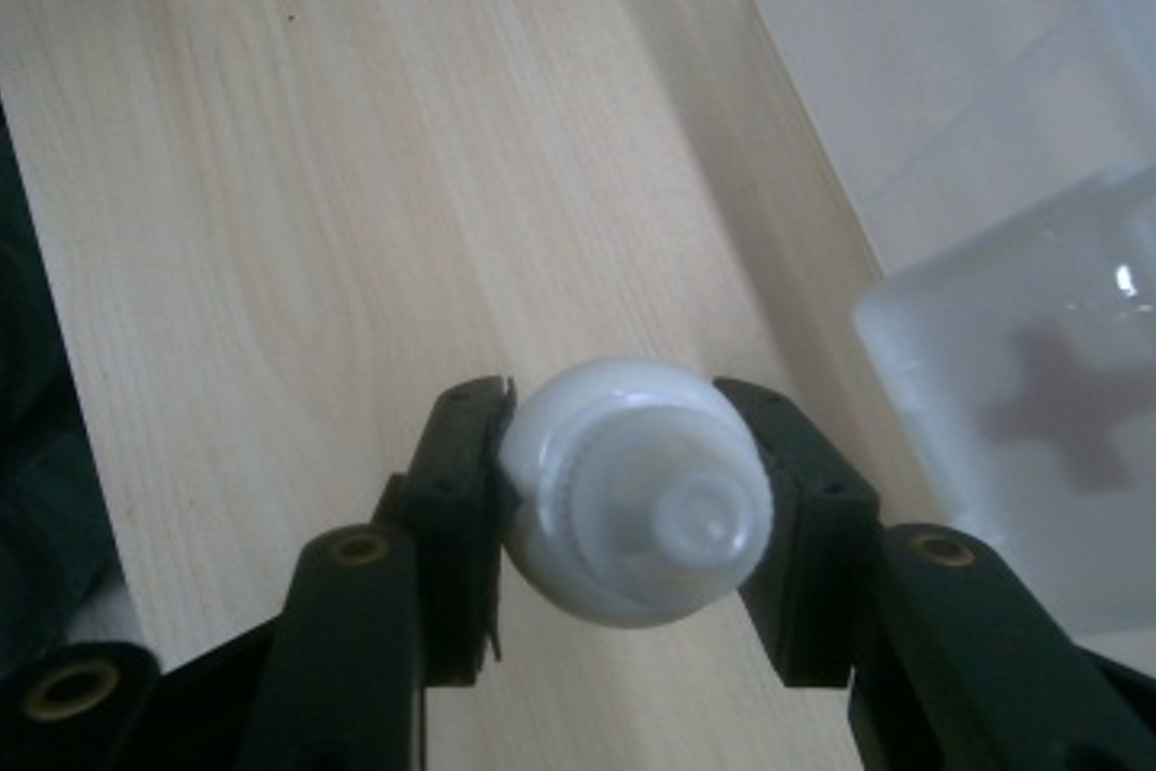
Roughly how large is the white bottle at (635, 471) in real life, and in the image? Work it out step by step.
True size ≈ 3.1 cm
Edges: (635, 361), (635, 624)
Size in pixels = 624 − 361 = 263 px
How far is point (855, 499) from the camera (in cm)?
7.4
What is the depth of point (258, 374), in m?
0.18
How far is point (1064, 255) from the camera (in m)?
0.11
